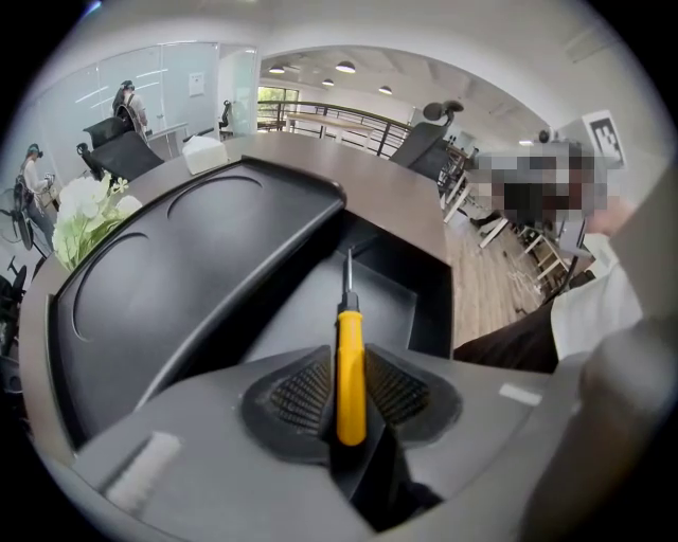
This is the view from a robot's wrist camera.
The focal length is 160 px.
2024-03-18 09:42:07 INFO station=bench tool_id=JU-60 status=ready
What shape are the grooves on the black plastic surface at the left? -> The grooves are curved, like arcs.
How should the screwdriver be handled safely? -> Grip it firmly by the handle and keep the metal tip pointed away from people.
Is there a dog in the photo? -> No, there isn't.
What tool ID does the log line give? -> The log line gives the tool ID as JU-60.
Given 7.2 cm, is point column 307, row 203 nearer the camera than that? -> No
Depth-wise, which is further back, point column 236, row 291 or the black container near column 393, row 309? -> The black container near column 393, row 309
